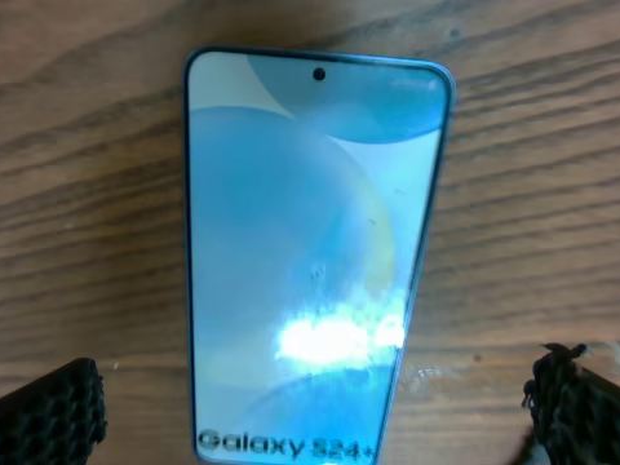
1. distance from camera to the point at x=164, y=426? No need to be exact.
17 cm
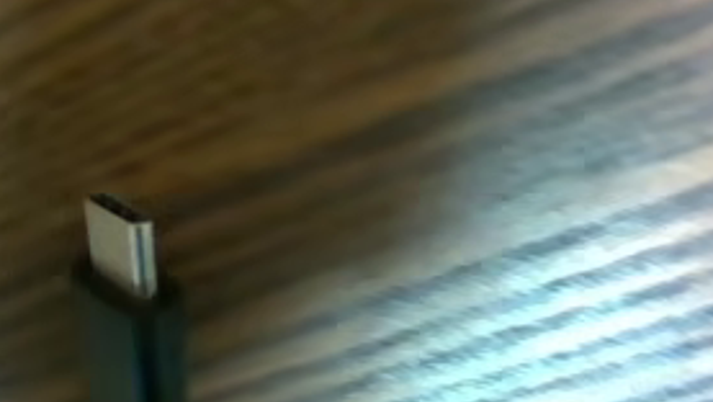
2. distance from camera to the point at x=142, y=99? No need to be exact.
7 cm
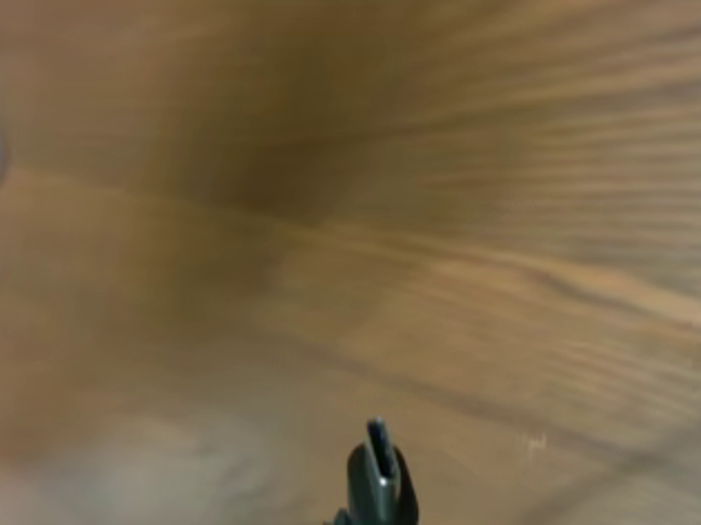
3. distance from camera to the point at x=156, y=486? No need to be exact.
52 cm
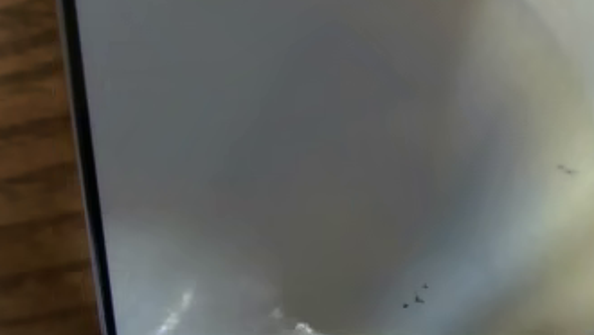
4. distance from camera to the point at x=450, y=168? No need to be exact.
7 cm
